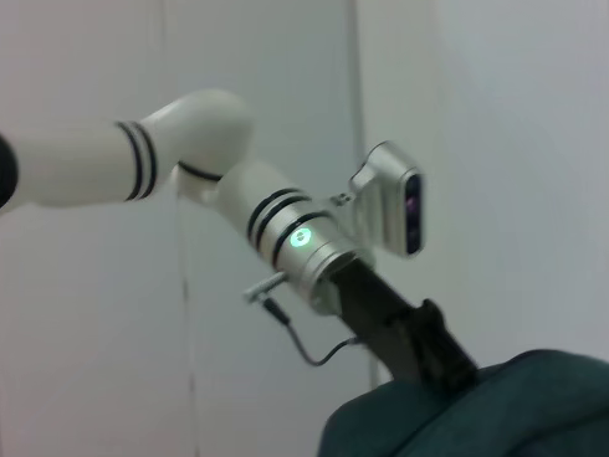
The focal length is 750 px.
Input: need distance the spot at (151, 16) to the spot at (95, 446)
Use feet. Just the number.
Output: 2.8
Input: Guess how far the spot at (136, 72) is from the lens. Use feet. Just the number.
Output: 5.0
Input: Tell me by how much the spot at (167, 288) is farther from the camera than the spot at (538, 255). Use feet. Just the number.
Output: 2.1
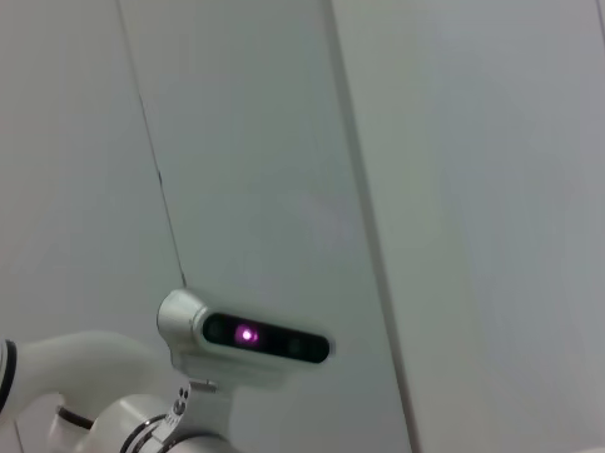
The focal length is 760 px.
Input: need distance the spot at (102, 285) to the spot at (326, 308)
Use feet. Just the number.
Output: 1.4
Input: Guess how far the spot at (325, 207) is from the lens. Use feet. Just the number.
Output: 4.7
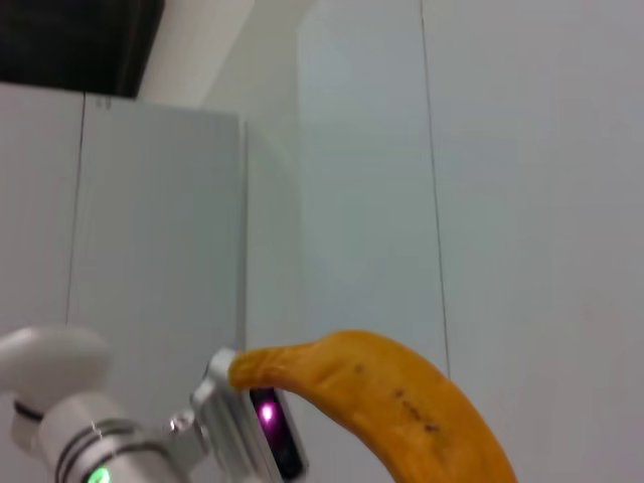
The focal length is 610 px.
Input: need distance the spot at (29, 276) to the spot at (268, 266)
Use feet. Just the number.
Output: 1.7
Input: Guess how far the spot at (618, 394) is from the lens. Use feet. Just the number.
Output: 1.5
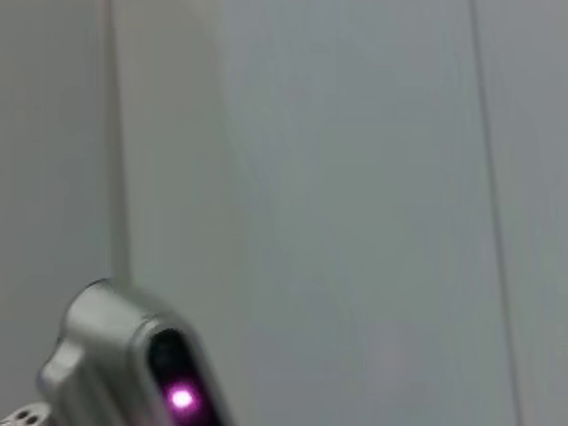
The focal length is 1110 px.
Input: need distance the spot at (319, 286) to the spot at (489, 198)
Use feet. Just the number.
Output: 0.7
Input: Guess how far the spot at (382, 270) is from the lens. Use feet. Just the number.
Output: 2.5
